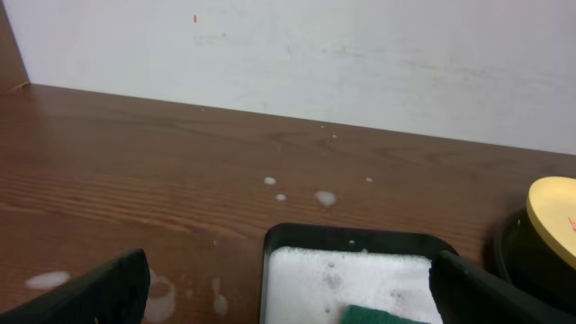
In order to align with the yellow plate at (551,205), should the arm translate left or right? -> right
Distance the end effector must still advance to come level with the yellow plate at (551,205) (mm)? -> 249
